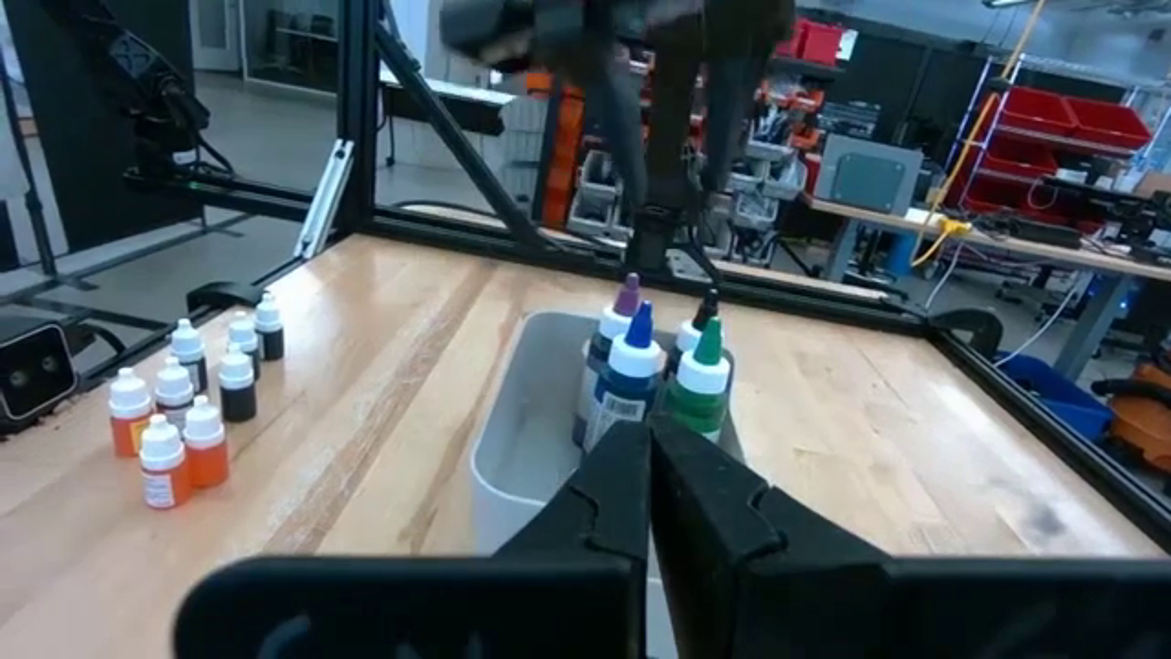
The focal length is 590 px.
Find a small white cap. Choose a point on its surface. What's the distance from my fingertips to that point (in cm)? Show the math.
Where the fingertips would meet: at (646, 433), depth ≈ 10.9 cm
Small white cap: at (160, 454), depth ≈ 28.1 cm
Ahead = object depth − fingertip depth = 28.1 − 10.9 = 17.2 cm
Right of the fingertips ≈ -21.6 cm
Down from the fingertips ≈ 4.0 cm
Straight-line distance = √(ahead² + right² + down²) = √(17.2² + (-21.6)² + 4.0²) = 27.9 cm
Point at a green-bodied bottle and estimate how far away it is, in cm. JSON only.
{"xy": [698, 390], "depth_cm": 31.8}
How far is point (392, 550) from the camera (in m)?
0.294
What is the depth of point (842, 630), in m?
0.040
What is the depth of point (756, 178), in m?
2.154
